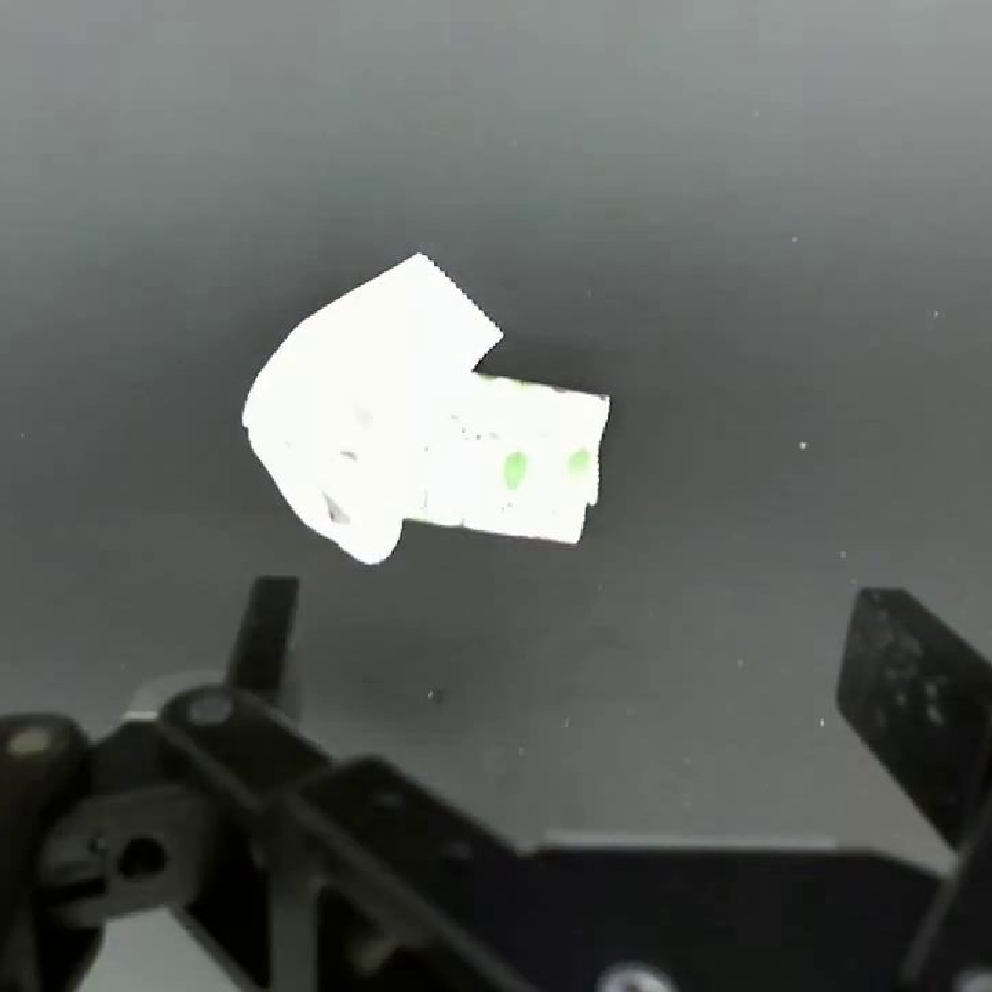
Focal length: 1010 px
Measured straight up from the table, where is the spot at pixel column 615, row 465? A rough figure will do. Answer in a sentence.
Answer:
The spot at pixel column 615, row 465 is 0.00 meters above the table.
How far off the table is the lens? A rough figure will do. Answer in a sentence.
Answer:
The lens's height over the table is 0.44 meters.
